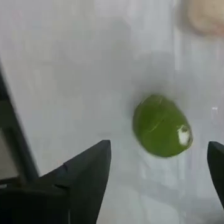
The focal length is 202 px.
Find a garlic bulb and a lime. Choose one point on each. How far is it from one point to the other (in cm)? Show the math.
Garlic bulb: at (219, 15), depth ≈ 13.0 cm
Lime: at (163, 126), depth ≈ 14.9 cm
Difference in the image plane ≈ 8.1 cm
Depth difference = 14.9 - 13.0 = 1.9 cm
Distance = √(difference in the image plane² + depth difference²) = √(8.1² + 1.9²) = 8.3 cm
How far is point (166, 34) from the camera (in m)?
0.166
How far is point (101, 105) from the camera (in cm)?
18.0
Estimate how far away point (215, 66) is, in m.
0.182
